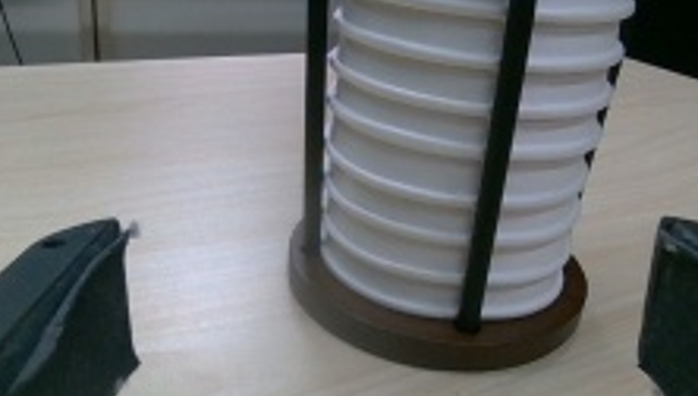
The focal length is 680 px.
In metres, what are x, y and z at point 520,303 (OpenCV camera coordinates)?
(0.054, 0.033, 0.217)

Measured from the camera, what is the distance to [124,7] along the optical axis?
1522mm

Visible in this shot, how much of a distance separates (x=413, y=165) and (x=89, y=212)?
15.4 cm

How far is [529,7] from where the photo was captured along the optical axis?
166mm

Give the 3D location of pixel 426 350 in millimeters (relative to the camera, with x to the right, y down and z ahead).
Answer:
(23, 46, 206)

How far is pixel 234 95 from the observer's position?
443 millimetres

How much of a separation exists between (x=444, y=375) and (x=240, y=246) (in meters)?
0.099

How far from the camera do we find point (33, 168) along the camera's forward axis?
1.032 ft

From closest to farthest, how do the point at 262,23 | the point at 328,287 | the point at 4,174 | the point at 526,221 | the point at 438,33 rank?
the point at 438,33
the point at 526,221
the point at 328,287
the point at 4,174
the point at 262,23

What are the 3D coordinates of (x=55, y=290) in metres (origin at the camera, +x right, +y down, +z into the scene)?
(-0.034, 0.011, 0.076)

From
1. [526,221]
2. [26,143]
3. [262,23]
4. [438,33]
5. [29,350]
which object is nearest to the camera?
[29,350]

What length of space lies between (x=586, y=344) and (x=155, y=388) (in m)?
0.140

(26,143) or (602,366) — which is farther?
(26,143)

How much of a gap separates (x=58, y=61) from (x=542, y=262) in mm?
1500

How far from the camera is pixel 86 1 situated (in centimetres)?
147.6

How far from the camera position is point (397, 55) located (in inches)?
7.41

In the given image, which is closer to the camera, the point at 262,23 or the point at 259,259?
the point at 259,259

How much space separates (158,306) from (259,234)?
6.2 cm

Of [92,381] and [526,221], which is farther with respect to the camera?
[526,221]

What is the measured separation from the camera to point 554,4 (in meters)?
0.175

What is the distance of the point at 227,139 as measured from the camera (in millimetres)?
372

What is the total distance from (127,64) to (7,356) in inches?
17.91

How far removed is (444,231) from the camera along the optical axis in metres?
0.201
